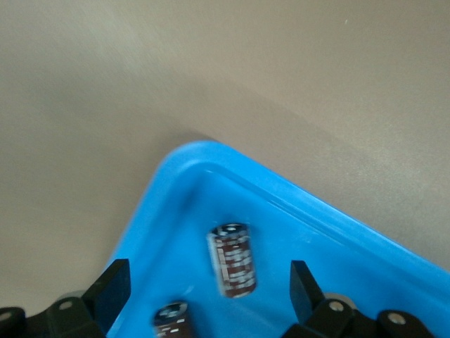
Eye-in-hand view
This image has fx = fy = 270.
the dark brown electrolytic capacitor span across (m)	0.03
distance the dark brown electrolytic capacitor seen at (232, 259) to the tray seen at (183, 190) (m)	0.06
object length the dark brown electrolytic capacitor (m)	0.05
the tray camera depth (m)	0.20
